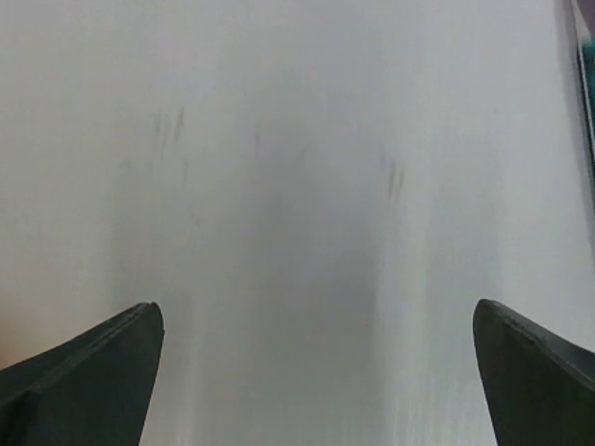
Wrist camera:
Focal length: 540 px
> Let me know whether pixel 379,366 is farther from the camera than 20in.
No.
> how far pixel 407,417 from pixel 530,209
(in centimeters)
9.1cm.
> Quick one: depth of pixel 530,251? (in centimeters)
20.0cm.
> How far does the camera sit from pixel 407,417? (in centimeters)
19.0cm.
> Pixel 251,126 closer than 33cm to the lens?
Yes.
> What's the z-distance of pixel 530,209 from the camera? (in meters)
0.204m.
